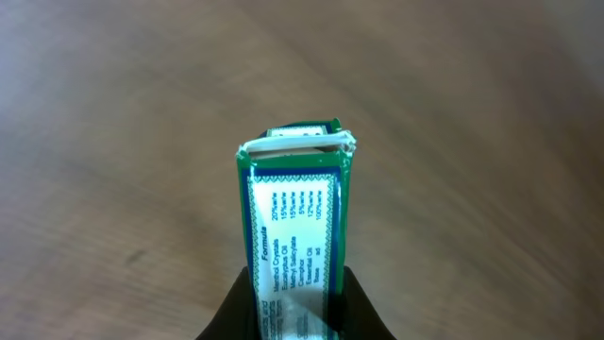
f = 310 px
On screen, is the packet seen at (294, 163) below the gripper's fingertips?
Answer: No
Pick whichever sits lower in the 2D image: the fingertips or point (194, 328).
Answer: Point (194, 328)
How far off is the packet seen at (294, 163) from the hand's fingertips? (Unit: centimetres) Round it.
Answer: Roughly 5 cm
